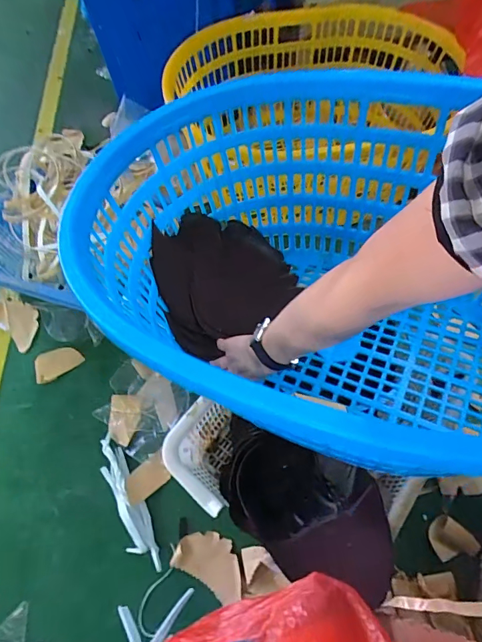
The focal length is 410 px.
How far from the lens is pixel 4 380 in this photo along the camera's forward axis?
78.3 centimetres

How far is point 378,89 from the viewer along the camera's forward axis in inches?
21.36

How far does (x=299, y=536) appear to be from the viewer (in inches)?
22.73

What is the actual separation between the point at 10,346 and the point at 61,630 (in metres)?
0.503

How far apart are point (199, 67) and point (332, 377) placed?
2.346 feet

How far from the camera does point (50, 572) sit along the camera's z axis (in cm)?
64.7

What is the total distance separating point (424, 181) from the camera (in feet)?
1.985

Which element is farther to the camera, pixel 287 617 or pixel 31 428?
pixel 31 428

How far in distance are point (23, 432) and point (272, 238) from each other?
58.4 centimetres

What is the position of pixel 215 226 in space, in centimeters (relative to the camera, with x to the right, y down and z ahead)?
(-4.5, -16.5, 71.0)

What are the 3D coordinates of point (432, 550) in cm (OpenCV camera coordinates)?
(31.1, 37.3, 66.1)

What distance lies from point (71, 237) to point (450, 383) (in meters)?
0.543

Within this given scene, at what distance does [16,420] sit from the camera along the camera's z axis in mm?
754

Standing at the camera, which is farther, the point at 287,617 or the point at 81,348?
the point at 81,348

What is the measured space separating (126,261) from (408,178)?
42.9cm

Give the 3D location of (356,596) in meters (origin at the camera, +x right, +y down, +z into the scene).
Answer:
(0.111, 0.265, 0.391)

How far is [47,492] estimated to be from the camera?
704 millimetres

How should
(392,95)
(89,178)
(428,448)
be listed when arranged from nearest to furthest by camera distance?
1. (428,448)
2. (89,178)
3. (392,95)

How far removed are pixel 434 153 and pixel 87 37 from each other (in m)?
0.925

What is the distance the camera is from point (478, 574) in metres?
0.634

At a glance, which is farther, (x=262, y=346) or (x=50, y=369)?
(x=50, y=369)

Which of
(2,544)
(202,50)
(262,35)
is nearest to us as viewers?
(2,544)

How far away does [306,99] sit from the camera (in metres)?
0.592
